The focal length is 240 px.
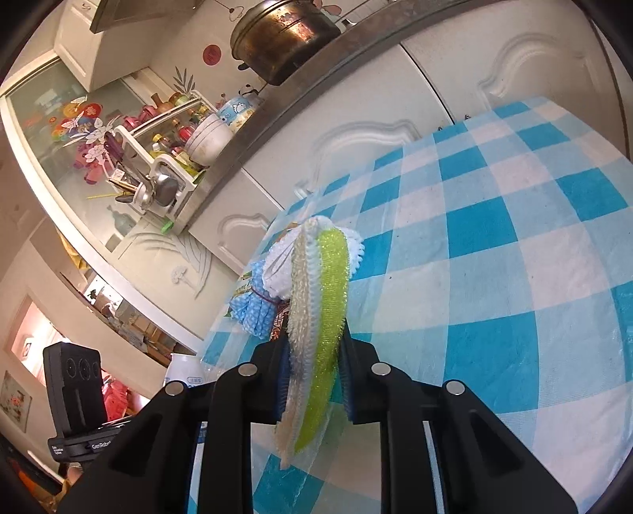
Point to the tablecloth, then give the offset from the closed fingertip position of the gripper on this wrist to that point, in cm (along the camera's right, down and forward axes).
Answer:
(495,277), offset (11.2, -2.7, -0.3)

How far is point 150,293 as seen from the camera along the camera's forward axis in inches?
27.06

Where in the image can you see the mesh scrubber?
(277, 269)

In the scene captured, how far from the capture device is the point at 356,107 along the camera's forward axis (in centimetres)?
33.8

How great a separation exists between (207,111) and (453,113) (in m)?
0.832

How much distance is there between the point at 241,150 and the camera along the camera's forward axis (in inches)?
17.25

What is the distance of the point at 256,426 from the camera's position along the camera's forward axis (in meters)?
0.171

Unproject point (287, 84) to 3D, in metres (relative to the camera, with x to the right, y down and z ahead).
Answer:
(-0.049, -0.281, 0.310)

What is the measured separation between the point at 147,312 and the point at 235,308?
2.027 ft

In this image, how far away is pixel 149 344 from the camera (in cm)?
207.7

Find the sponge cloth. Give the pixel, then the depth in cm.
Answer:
(317, 316), 9.4 cm

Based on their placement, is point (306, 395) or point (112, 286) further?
point (112, 286)

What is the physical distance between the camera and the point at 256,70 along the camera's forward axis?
476 mm

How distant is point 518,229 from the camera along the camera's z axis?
0.130 m

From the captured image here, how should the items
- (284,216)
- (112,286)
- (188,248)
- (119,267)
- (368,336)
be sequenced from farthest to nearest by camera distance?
(188,248) → (119,267) → (112,286) → (284,216) → (368,336)

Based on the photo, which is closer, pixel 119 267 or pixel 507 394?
pixel 507 394

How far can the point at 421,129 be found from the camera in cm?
33.0

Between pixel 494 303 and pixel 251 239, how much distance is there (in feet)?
2.136

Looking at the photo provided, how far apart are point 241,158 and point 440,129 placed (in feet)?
1.284

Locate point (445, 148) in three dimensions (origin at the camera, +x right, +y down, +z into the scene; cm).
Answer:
(16.8, -15.0, 26.6)
